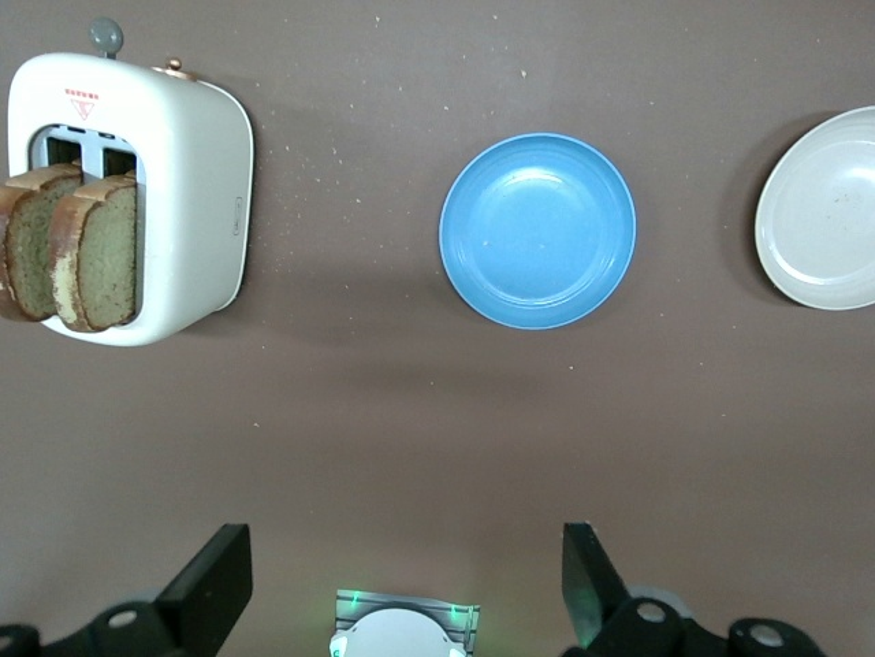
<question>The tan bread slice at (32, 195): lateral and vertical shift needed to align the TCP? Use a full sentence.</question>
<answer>The alignment correction needed for the tan bread slice at (32, 195) in the gripper frame is 268 millimetres left and 139 millimetres up.</answer>
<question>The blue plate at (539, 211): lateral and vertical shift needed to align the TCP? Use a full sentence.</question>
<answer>The alignment correction needed for the blue plate in the gripper frame is 110 millimetres right and 155 millimetres up.</answer>
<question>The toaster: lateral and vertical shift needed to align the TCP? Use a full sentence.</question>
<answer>The alignment correction needed for the toaster in the gripper frame is 226 millimetres left and 201 millimetres up.</answer>
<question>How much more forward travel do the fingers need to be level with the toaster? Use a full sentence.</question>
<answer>Ignoring sideways offset, the toaster is ahead of the fingertips along the gripper's pointing direction by 238 millimetres.</answer>
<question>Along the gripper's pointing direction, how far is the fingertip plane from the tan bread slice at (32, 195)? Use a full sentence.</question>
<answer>Projected onto the approach axis, the distance from the fingertips to the tan bread slice at (32, 195) comes to 205 millimetres.</answer>
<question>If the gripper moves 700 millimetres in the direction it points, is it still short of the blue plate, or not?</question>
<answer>no</answer>
